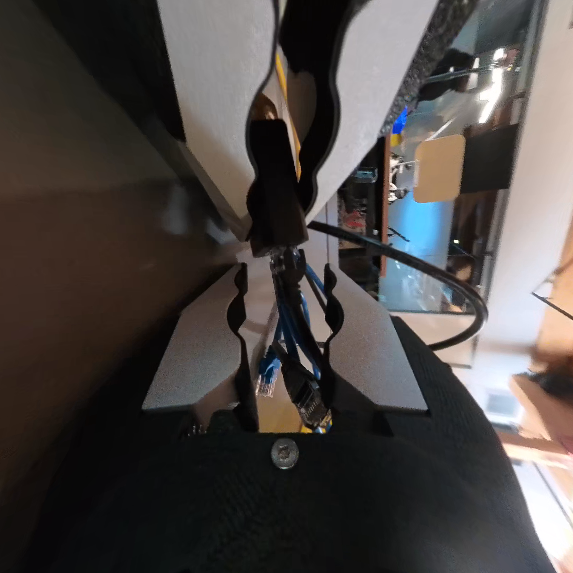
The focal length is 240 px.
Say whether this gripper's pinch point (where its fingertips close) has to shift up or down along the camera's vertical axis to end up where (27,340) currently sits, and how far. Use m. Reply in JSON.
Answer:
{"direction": "down", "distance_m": 0.026}

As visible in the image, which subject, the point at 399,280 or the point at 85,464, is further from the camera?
the point at 399,280

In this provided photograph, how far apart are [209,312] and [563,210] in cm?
450.4

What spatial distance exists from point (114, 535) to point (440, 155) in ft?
5.87

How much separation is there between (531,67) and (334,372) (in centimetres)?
440.1

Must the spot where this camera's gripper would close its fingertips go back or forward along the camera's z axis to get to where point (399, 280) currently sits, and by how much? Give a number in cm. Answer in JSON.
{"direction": "forward", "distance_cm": 372.4}

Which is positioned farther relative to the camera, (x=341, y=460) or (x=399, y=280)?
(x=399, y=280)

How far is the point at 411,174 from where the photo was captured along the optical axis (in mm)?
1681

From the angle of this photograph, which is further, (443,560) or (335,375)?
(335,375)

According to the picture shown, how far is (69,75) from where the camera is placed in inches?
2.58

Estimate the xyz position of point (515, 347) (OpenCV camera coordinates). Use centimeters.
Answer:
(345.2, 92.3, 361.9)

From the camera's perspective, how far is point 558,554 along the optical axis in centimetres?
313.0

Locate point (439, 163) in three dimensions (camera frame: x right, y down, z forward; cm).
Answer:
(87.9, -70.3, 137.9)

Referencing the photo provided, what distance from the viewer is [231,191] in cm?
9.3

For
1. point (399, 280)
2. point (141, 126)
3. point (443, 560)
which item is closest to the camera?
point (443, 560)

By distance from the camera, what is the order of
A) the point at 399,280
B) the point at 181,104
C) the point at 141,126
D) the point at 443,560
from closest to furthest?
the point at 443,560
the point at 181,104
the point at 141,126
the point at 399,280

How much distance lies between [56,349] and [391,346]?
0.10 meters

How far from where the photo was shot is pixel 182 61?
0.188 feet

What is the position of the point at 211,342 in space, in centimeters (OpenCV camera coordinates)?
(-2.6, 1.9, 8.2)

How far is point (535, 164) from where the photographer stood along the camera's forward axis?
285.5 centimetres

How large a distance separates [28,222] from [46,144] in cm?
2.1

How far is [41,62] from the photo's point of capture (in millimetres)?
60

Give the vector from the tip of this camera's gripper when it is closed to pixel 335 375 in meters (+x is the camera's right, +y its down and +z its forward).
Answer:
(0.015, 0.039, -0.083)

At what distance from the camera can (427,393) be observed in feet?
0.22

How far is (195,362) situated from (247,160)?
70 mm

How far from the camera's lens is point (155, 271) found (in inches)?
3.67

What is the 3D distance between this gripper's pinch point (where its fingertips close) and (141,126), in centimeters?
9.5
